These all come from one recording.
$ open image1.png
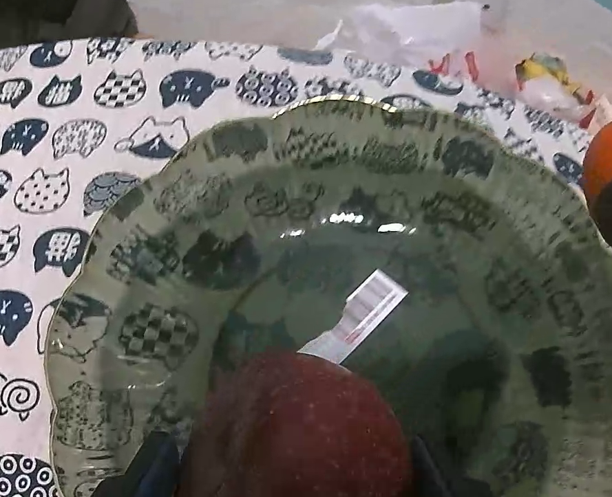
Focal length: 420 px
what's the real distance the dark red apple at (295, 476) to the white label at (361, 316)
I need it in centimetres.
Approximately 12.8 centimeters.

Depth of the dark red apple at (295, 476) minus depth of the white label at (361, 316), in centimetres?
Approximately -12.4 centimeters.

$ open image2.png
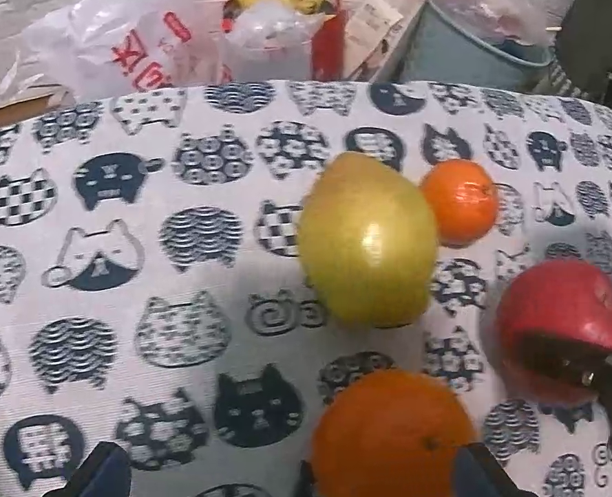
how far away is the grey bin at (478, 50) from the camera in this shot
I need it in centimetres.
Approximately 57.8 centimeters.

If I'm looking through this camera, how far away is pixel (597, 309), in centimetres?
Approximately 15.4 centimeters.

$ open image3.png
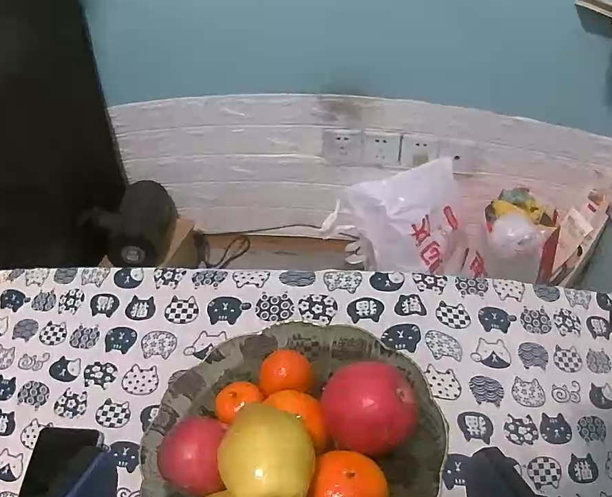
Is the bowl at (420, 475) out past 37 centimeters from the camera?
No.

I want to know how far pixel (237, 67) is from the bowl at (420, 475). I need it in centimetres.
Approximately 82.6 centimeters.

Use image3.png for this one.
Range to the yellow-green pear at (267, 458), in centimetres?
Approximately 22.8 centimeters.

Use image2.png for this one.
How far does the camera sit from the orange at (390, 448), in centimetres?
Approximately 13.1 centimeters.

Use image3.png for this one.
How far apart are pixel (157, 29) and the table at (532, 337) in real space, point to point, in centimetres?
Approximately 88.5 centimeters.

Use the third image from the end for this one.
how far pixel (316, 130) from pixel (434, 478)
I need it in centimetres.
Approximately 19.4 centimeters.

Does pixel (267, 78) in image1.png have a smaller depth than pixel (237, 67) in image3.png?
Yes.

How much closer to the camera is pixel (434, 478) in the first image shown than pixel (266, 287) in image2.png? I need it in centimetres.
12.0 centimeters.

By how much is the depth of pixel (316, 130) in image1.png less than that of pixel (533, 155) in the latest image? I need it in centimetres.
63.7 centimeters.

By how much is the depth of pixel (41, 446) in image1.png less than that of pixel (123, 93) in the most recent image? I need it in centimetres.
72.9 centimeters.

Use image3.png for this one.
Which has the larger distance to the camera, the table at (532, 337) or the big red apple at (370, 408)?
The table.

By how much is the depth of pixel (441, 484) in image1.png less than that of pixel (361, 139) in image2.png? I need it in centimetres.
17.3 centimeters.

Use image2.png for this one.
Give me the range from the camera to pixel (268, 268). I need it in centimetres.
Approximately 21.1 centimeters.

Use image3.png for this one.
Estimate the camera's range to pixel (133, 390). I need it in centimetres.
Approximately 39.7 centimeters.

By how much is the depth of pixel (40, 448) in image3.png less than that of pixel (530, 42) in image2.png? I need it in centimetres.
24.7 centimeters.

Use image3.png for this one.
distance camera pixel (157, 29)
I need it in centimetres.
Approximately 78.7 centimeters.

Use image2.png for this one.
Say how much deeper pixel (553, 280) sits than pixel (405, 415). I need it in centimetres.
Approximately 3.2 centimeters.

